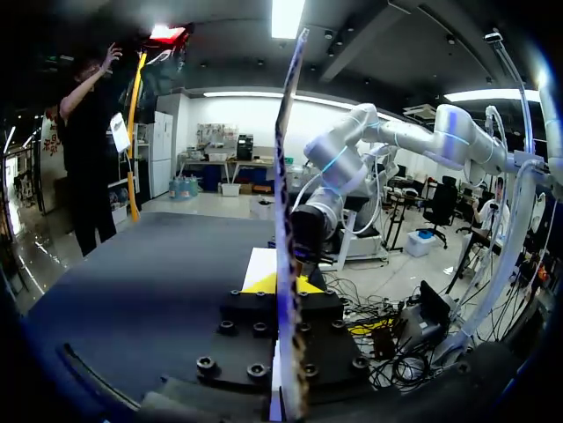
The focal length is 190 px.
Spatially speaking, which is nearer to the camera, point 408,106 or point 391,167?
point 391,167

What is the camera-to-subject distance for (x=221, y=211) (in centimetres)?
308.8

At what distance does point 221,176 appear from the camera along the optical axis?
4394 millimetres

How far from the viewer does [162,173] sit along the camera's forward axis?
143.90 inches

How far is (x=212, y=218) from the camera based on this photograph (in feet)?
2.307

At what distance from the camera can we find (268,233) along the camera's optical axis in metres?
0.630

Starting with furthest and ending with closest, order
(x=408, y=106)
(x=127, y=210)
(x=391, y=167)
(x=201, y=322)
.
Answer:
1. (x=408, y=106)
2. (x=127, y=210)
3. (x=391, y=167)
4. (x=201, y=322)

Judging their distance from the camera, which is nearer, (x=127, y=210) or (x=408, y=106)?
(x=127, y=210)

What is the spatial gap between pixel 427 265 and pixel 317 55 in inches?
170.11

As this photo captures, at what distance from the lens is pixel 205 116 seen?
4.462 m

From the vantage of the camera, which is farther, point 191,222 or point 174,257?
point 191,222

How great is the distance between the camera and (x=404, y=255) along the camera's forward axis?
6.461 ft

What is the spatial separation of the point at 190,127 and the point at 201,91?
1.096 m

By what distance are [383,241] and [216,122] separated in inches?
189.53

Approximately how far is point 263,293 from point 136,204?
11.962 ft

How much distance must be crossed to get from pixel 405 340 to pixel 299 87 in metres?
4.967

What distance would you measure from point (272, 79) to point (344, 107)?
2.128m

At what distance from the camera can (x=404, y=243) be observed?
229.2cm

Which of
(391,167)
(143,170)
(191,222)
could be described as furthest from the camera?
(143,170)

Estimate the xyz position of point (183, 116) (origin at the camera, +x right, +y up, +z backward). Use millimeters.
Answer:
(-2695, 2433, -4096)

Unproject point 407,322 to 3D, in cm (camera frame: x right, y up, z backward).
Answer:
(68.5, -63.4, -70.0)

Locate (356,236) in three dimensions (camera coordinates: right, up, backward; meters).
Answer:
(0.730, -0.296, -1.725)

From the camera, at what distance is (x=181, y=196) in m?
3.459
